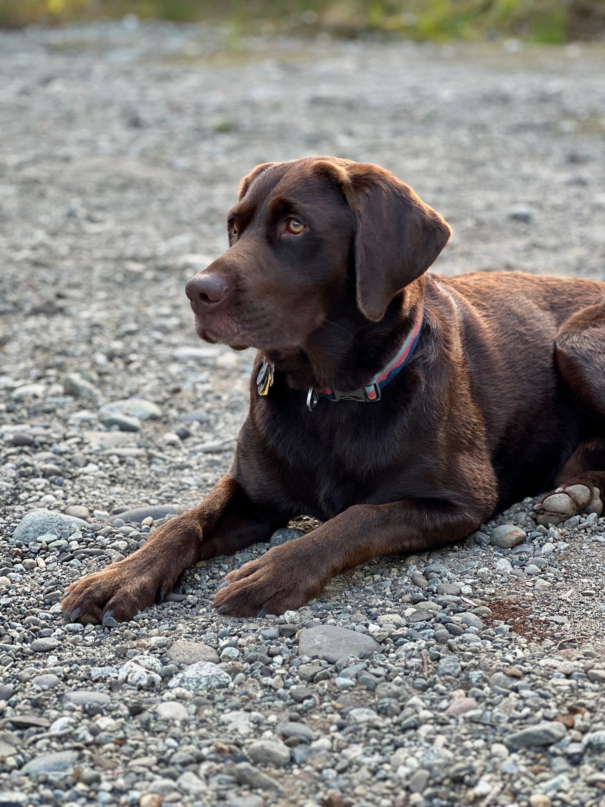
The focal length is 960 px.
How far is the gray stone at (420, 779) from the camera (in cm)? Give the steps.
Edges: (419, 769), (419, 792)
Actual size: about 6.1 cm
Size in the image = 792 - 769 = 23 px
Distance = focal length * actual size / size in the image = 960 * 6.1 / 23 = 254.6 cm
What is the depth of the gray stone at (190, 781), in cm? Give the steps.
Edges: (183, 773), (205, 791)
Actual size: about 7.5 cm
Size in the image = sqrt((205 - 183)^2 + (791 - 773)^2) = 28 px
Distance = focal length * actual size / size in the image = 960 * 7.5 / 28 = 257.1 cm
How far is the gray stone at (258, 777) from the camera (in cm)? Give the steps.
Edges: (233, 770), (283, 788)
Actual size: about 13.7 cm
Size in the image = sqrt((283 - 233)^2 + (788 - 770)^2) = 53 px
Distance = focal length * actual size / size in the image = 960 * 13.7 / 53 = 248.2 cm
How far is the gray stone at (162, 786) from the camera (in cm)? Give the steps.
Edges: (150, 782), (176, 790)
Actual size: about 6.8 cm
Size in the image = sqrt((176 - 150)^2 + (790 - 782)^2) = 27 px
Distance = focal length * actual size / size in the image = 960 * 6.8 / 27 = 241.8 cm
